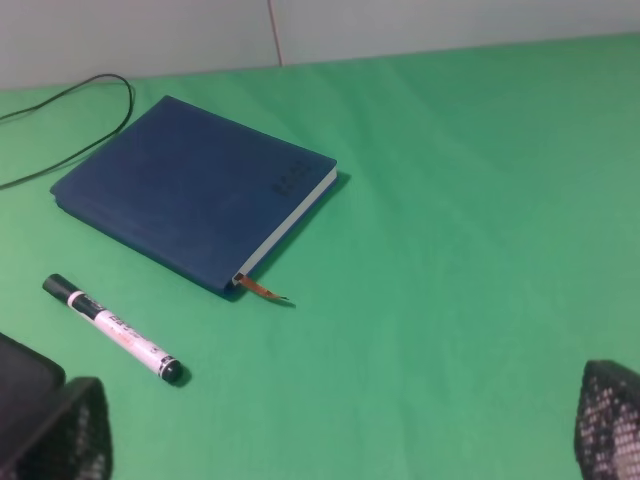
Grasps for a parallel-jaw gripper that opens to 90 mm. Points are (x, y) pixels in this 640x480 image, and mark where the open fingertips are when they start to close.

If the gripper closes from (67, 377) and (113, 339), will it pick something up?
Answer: No

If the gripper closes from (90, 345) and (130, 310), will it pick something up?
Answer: Yes

